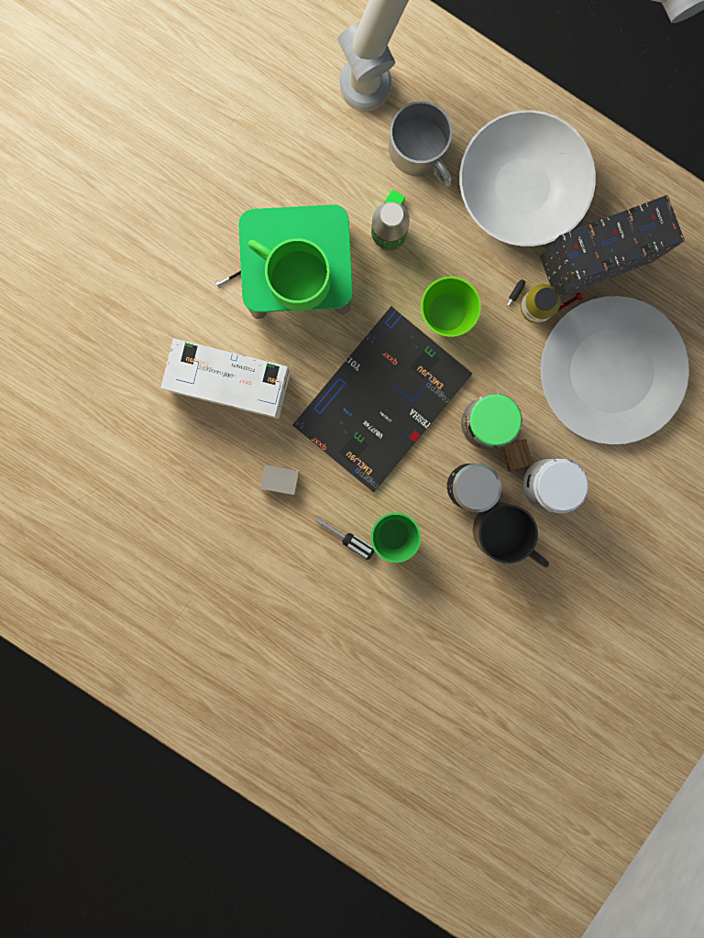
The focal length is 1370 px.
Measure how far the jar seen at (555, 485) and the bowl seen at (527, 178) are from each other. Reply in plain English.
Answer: I get 46 centimetres.
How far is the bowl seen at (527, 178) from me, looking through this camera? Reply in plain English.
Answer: It's 196 centimetres away.
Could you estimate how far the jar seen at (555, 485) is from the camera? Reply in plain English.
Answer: The depth is 183 centimetres.
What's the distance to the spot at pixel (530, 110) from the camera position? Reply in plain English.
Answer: Its depth is about 191 centimetres.
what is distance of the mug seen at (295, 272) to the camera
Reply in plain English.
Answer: It's roughly 186 centimetres from the lens.
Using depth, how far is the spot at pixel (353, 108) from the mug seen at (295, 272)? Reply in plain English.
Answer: Roughly 28 centimetres in a straight line.
